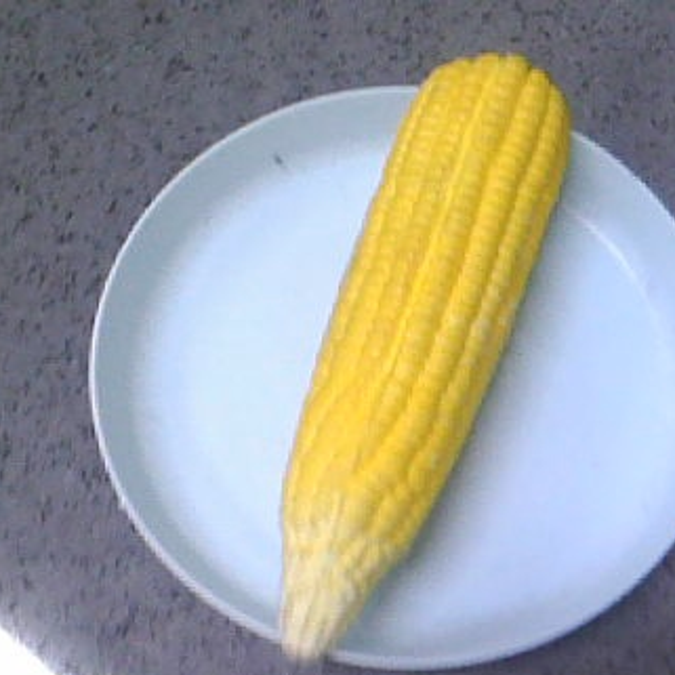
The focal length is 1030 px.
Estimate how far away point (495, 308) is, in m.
0.286
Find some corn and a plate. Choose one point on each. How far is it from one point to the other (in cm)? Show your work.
Corn: pixel (457, 219), depth ~ 28.2 cm
Plate: pixel (583, 472), depth ~ 31.3 cm
Difference in the image plane ~ 7.8 cm
Depth difference = 31.3 - 28.2 = 3.1 cm
Total distance = sqrt(difference in the image plane**2 + depth difference**2) = sqrt(7.8**2 + 3.1**2) = 8.4 cm
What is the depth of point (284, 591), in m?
0.270
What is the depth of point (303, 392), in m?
0.315
